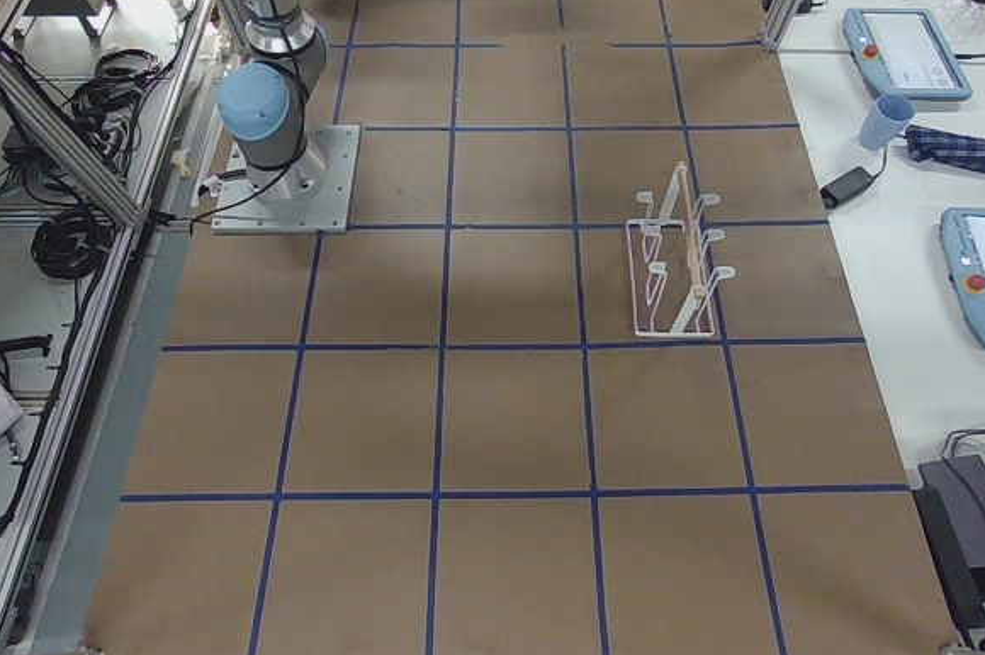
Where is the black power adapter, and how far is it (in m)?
(833, 192), 1.274 m
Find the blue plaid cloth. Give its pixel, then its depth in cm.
(924, 143), 133.2 cm
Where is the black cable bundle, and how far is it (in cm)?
(72, 241), 199.7 cm
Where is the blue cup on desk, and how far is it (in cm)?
(887, 114), 129.5 cm
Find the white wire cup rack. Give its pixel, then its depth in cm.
(673, 282), 111.7 cm
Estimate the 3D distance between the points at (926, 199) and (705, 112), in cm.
48.8
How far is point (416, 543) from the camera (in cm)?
91.2
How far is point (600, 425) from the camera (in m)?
0.999
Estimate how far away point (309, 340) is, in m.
1.072
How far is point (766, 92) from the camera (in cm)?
134.5
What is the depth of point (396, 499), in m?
0.941
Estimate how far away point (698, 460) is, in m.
0.967
